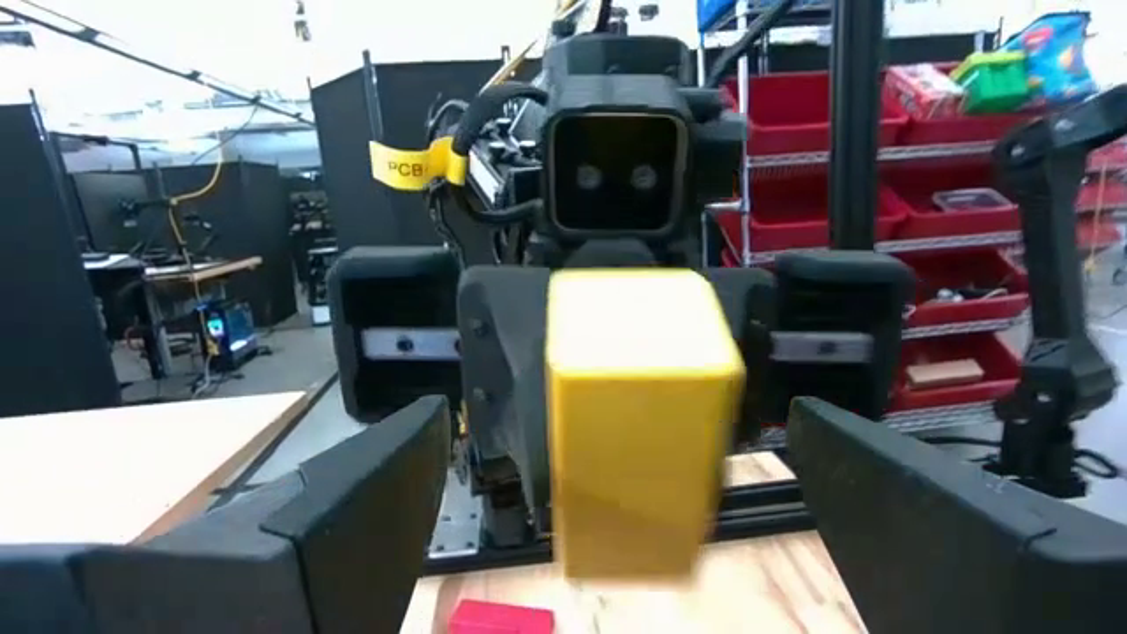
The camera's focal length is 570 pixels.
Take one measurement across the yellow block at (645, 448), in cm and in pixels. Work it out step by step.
Actual size ≈ 6.6 cm
Endpoints: (645, 270), (645, 578)
Size in the image = 578 - 270 = 308 px
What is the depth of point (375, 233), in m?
2.45
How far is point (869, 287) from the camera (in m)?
0.19
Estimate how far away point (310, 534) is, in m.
0.06
